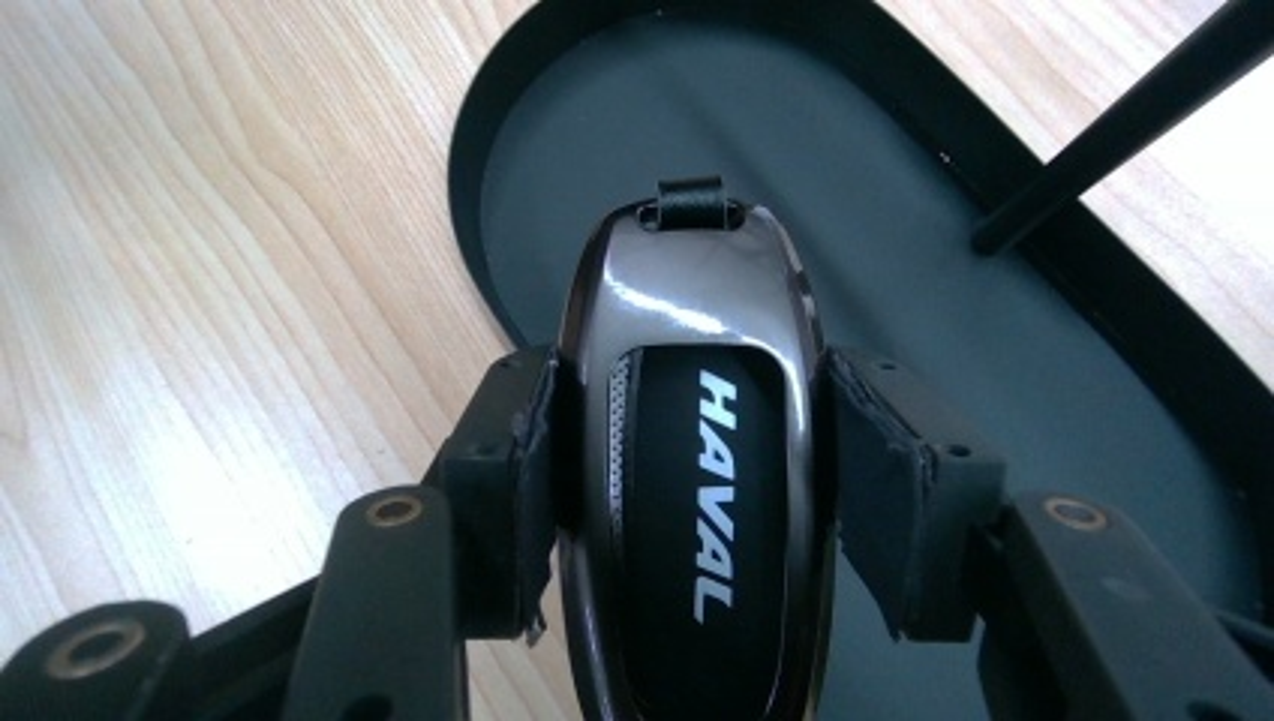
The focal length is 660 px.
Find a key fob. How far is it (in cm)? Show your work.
Location: (695, 527)
Endpoints: (572, 449), (812, 449)
Apparent span = 812 - 572 = 240 px
Real span ≈ 3.2 cm
Depth = focal length · real span / apparent span = 660 · 3.2 / 240 = 8.8 cm
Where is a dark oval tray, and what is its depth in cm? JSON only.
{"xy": [779, 97], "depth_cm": 22.9}
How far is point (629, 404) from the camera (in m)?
0.09
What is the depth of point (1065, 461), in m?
0.20
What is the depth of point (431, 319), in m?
0.23
